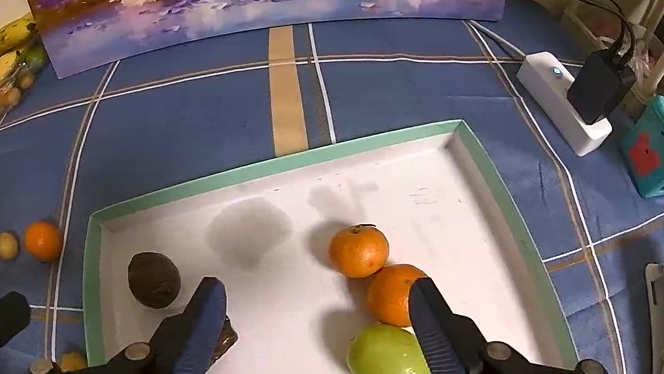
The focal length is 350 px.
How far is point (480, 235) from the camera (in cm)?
22.7
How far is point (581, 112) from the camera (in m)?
0.248
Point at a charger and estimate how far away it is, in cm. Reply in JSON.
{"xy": [599, 98], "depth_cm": 22.0}
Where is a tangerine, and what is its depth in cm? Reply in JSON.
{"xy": [358, 250], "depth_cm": 19.5}
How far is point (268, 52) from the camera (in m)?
0.330
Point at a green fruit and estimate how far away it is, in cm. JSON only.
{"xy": [386, 360], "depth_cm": 15.9}
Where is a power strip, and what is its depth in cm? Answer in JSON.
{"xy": [542, 75], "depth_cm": 27.8}
